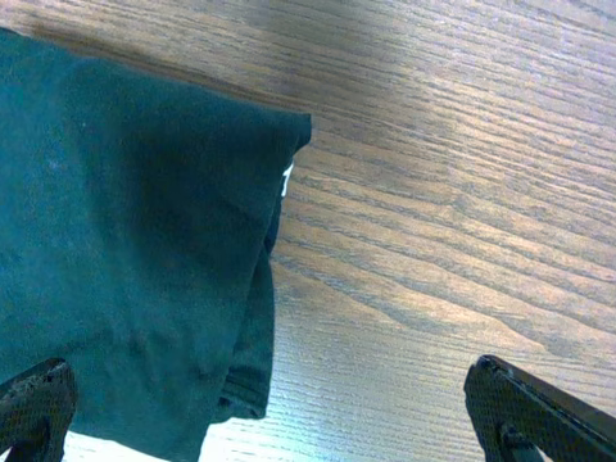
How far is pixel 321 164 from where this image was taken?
0.226 meters

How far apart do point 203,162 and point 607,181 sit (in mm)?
233

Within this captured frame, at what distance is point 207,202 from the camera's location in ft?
0.596

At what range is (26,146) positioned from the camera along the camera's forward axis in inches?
6.35

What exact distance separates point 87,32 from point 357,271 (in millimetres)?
189

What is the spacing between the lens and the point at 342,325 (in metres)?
0.223

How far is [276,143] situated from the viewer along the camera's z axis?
0.612 ft

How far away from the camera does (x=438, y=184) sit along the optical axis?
23.7 centimetres

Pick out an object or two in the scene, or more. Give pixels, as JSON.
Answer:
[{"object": "tiny white tag", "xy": [286, 177]}]

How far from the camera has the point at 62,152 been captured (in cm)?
16.3

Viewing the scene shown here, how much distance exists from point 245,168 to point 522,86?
0.173m

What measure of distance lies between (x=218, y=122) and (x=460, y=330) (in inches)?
6.63

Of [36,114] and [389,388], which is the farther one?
[389,388]

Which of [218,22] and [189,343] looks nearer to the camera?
[189,343]

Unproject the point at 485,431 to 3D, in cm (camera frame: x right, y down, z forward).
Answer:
(3.8, 4.3, 9.2)

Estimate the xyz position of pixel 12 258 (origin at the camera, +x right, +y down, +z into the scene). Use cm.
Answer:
(-12.7, 1.2, 16.7)

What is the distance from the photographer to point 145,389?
0.183 m

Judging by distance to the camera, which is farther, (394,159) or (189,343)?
(394,159)
